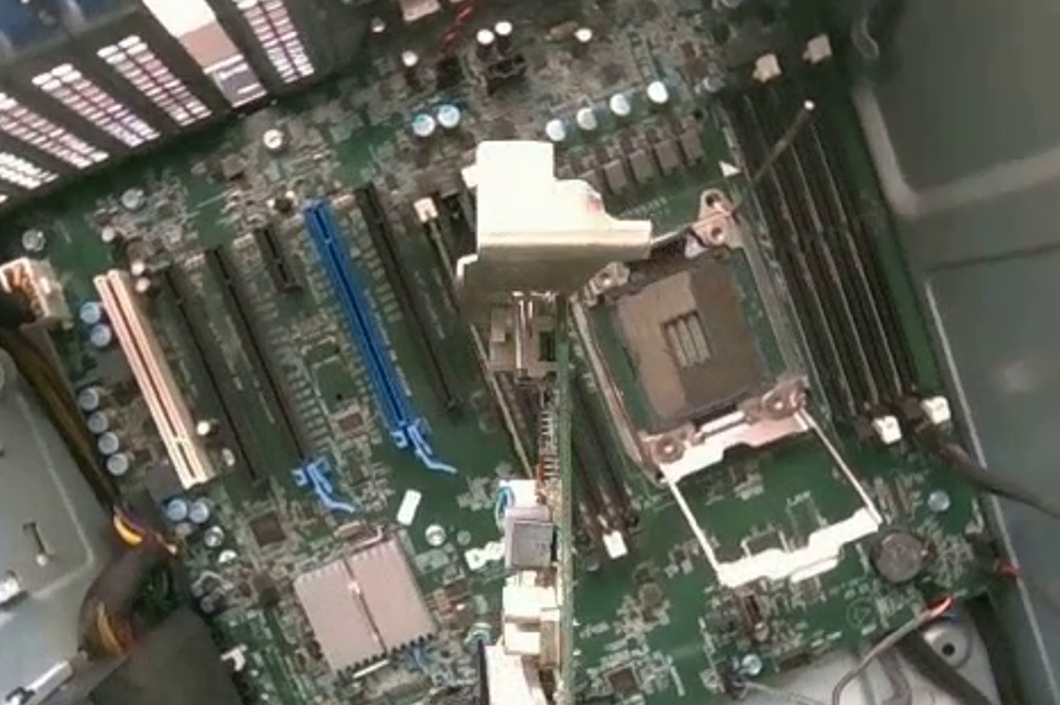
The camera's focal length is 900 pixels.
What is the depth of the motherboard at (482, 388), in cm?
35.2
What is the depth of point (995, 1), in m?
0.26
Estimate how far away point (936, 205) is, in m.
0.32
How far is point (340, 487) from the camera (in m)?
0.36
